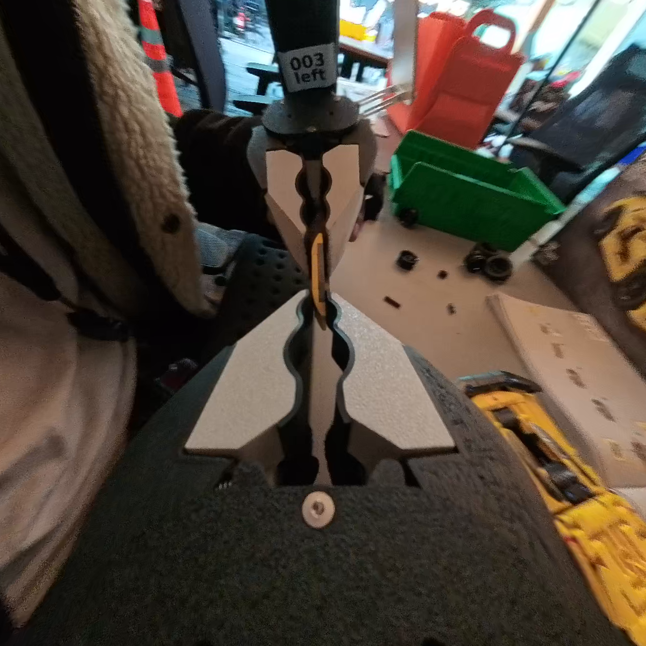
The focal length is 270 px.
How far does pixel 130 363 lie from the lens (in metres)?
0.224

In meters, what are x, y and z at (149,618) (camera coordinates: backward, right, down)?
(-0.038, -0.024, 0.042)

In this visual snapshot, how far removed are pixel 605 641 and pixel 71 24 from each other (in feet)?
0.895

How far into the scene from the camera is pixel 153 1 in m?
1.570

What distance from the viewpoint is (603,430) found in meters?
0.290

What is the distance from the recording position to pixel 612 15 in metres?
3.694

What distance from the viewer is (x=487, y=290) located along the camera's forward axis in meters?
0.445

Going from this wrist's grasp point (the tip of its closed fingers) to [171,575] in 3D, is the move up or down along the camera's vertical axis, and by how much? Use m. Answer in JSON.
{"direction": "down", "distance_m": 0.054}

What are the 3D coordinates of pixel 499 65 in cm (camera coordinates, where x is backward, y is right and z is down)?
(-78.3, 50.9, -74.3)

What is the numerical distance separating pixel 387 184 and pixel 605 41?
5.971m

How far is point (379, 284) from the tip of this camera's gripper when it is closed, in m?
0.250

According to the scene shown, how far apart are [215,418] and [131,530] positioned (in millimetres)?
26

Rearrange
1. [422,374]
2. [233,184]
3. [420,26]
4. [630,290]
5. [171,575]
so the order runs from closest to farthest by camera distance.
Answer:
[171,575]
[422,374]
[233,184]
[630,290]
[420,26]

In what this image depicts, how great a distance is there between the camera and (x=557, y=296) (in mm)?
488

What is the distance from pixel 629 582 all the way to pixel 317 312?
0.763ft

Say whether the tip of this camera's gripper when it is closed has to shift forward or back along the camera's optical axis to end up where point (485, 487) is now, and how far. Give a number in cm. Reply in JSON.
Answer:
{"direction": "back", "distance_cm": 9.6}

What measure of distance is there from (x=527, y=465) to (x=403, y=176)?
64.3 cm

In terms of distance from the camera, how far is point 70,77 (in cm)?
14.2

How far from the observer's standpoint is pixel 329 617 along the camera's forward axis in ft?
0.126

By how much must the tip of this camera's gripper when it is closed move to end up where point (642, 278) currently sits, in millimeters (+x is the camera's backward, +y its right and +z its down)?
(-252, 477, -51)

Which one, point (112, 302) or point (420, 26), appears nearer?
point (112, 302)

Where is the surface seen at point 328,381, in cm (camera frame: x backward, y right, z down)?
(-26.6, 0.5, 5.7)

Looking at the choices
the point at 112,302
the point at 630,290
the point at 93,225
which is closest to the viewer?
the point at 93,225

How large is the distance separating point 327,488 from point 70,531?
213 millimetres

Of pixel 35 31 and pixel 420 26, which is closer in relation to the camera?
pixel 35 31

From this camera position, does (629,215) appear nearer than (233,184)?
No

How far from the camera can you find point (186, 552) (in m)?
0.045
